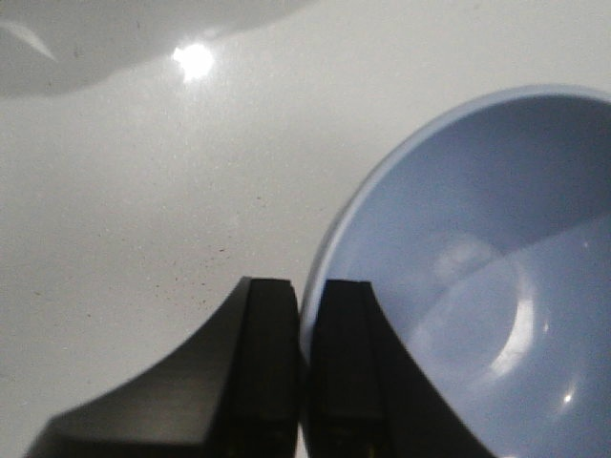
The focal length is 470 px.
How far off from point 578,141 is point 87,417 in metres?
0.144

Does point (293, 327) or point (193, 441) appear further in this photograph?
point (293, 327)

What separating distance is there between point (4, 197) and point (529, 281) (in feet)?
0.912

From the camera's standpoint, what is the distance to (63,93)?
280 mm

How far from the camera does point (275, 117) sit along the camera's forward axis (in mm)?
274

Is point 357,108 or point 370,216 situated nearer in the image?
point 370,216

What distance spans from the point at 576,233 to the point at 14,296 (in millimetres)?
282

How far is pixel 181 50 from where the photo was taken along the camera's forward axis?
0.280 meters

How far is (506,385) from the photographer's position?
16.6 centimetres

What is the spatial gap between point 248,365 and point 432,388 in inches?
1.25

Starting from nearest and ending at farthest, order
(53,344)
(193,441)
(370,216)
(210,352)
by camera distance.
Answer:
1. (193,441)
2. (210,352)
3. (370,216)
4. (53,344)

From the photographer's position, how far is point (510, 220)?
0.161 meters

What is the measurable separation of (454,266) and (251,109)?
16.0 cm

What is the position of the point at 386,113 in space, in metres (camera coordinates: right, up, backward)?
(0.046, 0.055, -0.273)

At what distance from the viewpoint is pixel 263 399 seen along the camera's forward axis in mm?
76

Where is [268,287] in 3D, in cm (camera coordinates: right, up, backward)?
(-0.9, -1.9, -11.1)

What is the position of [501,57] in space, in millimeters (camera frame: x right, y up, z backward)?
(113, 87, -274)

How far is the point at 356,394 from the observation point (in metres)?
0.076

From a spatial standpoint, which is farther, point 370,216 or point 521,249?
point 521,249

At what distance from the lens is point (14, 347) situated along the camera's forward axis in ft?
0.869

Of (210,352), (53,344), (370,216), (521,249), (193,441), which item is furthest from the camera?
(53,344)

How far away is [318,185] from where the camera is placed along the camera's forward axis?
0.884 feet

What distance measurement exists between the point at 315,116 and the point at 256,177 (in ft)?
0.163
